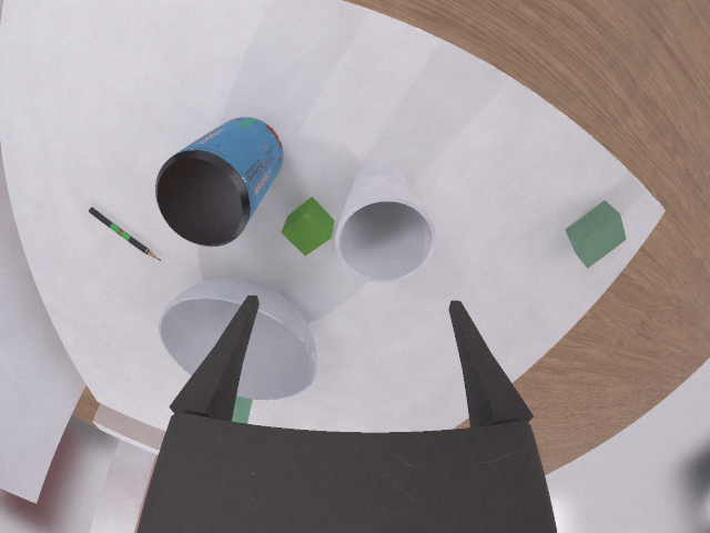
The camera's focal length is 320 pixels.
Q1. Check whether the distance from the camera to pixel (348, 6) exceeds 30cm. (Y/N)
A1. N

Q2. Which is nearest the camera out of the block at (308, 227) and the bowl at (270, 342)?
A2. the block

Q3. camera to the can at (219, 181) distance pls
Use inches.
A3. 7.1in

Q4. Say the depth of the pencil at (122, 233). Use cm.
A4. 32.6cm

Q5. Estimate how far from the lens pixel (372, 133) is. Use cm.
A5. 26.7cm

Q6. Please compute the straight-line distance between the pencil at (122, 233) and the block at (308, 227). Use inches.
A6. 10.1in

